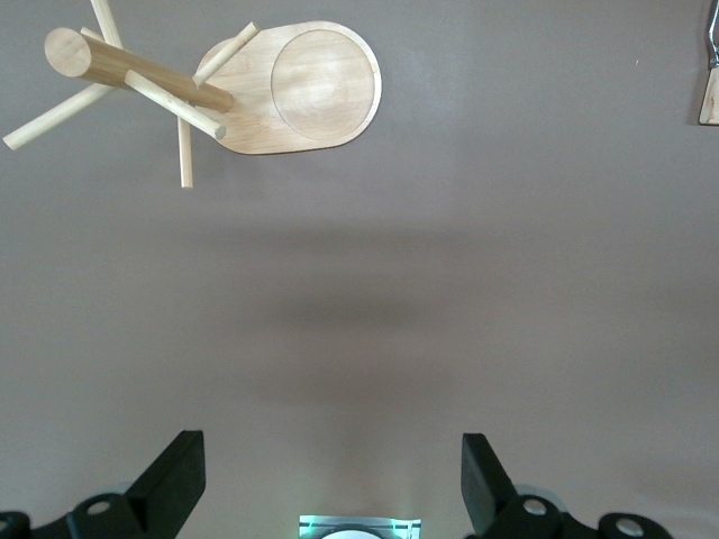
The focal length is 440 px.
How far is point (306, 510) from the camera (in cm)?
70.1
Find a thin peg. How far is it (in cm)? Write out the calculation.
Location: (136, 81)
Endpoints: (126, 75), (223, 134)
Size in the image = sqrt((223 - 126)^2 + (134 - 75)^2) = 114 px
Physical size: about 7.5 cm
Distance = focal length * physical size / size in the image = 440 * 7.5 / 114 = 28.9 cm
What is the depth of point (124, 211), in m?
0.553
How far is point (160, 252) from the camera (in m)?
0.570
